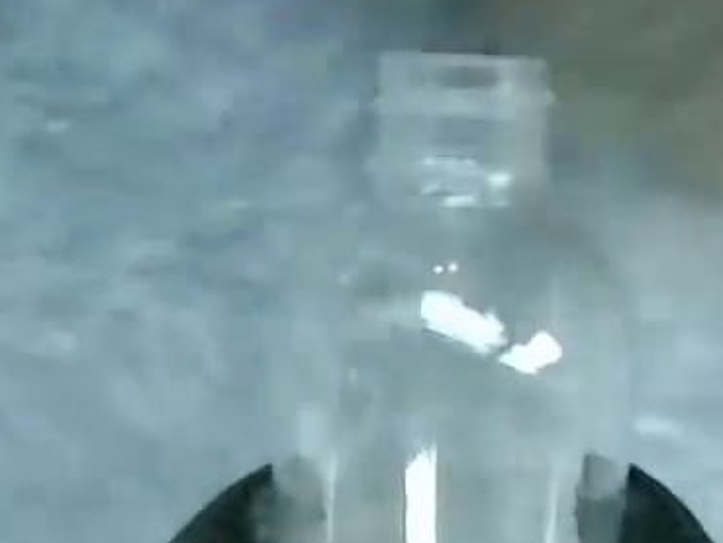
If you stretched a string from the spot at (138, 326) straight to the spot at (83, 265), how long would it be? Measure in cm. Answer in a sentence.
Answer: The distance is about 1.3 cm.
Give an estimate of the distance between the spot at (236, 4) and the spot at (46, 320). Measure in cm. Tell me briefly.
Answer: Estimated: 6.0 cm.
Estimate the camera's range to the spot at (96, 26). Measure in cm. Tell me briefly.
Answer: 13.6 cm from the camera.
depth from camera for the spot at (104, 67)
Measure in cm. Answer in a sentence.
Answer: It's 13.8 cm away.
